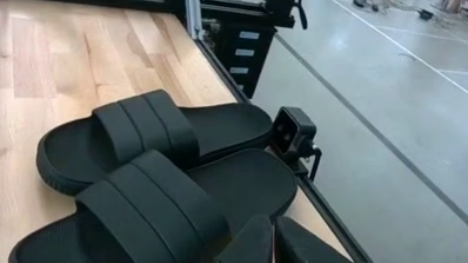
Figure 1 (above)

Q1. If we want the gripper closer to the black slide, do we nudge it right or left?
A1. left

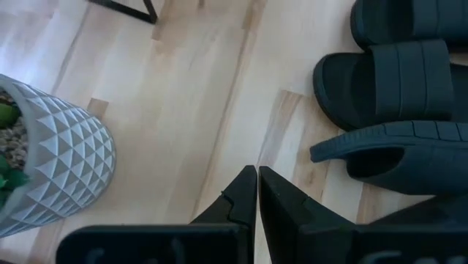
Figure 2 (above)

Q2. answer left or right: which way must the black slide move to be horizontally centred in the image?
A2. left

